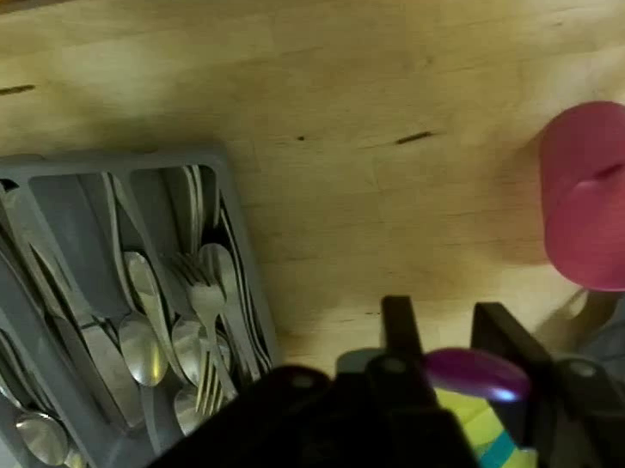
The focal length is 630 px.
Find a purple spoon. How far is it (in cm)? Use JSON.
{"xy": [466, 371], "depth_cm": 14.1}
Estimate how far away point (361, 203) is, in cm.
40.0
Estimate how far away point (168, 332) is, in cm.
47.5
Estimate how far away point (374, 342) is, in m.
0.476
